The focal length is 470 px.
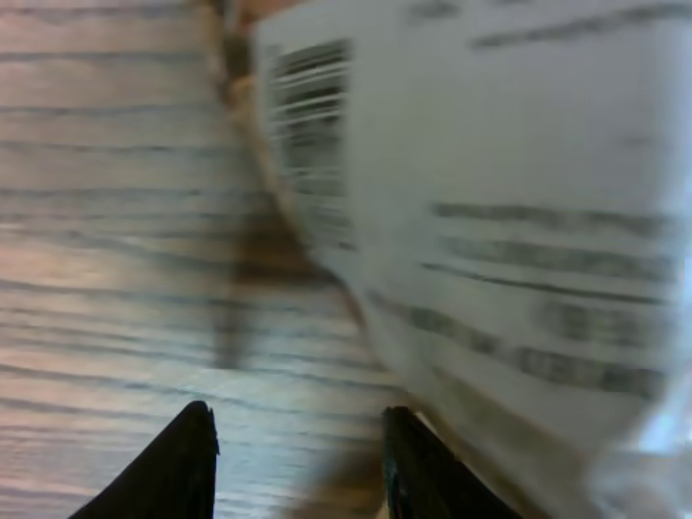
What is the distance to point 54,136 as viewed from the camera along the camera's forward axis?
0.087 meters

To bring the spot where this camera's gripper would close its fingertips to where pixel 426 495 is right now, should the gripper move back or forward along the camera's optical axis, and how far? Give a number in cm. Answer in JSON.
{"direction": "back", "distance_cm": 2.9}

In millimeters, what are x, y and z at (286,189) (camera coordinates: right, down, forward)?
(-12, -14, 94)

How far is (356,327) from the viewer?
0.108m

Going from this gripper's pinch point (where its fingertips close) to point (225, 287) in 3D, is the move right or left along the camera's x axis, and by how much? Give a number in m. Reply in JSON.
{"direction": "left", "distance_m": 0.019}

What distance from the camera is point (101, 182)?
91 mm

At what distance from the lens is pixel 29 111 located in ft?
0.278

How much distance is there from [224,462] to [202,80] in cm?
9.1

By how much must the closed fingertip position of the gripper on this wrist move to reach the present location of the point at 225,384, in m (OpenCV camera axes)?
(-0.021, -0.005, 0.015)

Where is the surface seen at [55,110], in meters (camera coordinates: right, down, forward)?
(-0.056, -0.029, 0.085)

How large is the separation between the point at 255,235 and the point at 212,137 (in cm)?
2.2

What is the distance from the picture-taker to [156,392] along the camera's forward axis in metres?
0.109

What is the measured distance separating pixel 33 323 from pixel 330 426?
73mm

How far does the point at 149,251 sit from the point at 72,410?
4.7 centimetres

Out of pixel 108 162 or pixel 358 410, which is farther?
pixel 358 410

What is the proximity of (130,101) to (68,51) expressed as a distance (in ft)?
0.045

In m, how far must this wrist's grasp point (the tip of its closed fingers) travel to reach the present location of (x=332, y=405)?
0.020

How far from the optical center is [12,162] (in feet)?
0.287

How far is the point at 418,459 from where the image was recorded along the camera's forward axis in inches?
2.83

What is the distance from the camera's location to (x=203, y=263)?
0.099m

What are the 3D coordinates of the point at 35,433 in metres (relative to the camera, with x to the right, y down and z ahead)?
(-0.077, 0.043, 0.110)

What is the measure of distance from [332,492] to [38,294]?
0.088m

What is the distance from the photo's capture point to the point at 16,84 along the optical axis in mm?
83

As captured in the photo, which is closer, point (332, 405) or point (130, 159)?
point (130, 159)
